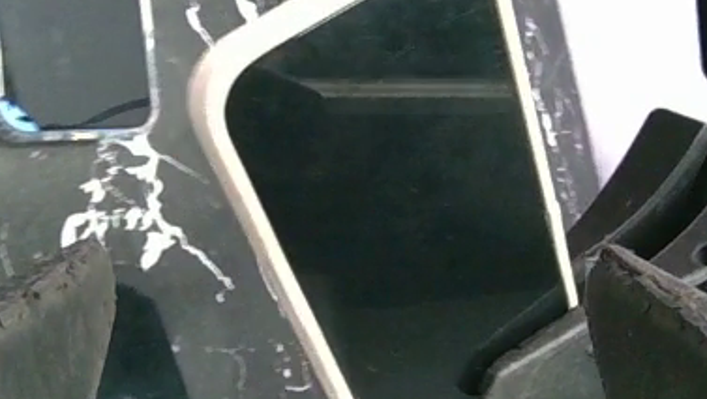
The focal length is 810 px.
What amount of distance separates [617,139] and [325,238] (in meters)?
0.644

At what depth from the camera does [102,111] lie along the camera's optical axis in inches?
12.93

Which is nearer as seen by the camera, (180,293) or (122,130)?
(122,130)

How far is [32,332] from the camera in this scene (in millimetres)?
112

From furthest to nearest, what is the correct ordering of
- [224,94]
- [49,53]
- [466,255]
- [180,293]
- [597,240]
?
[180,293]
[49,53]
[597,240]
[466,255]
[224,94]

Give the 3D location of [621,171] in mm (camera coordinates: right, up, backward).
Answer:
(91, 10, -272)

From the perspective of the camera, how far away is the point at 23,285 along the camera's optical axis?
0.379ft

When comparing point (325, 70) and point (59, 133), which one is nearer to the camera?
point (325, 70)

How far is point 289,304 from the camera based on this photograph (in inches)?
7.11

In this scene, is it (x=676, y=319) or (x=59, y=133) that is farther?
(x=59, y=133)

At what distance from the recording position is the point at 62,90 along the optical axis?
1.035 feet

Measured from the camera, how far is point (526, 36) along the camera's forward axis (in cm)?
66.5

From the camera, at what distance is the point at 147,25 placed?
352 millimetres

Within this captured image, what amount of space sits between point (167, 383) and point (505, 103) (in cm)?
21.9

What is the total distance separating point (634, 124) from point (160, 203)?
0.535 metres

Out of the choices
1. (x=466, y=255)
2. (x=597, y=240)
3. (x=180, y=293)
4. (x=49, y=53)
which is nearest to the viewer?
(x=466, y=255)

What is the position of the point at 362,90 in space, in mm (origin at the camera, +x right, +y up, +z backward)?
(2, 23, -167)

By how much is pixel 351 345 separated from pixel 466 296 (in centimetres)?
3.3

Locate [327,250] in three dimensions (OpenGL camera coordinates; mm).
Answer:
(-6, -11, -178)

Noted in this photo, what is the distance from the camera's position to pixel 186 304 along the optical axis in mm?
363

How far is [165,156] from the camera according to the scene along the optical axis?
1.187 feet

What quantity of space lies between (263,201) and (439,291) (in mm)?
58
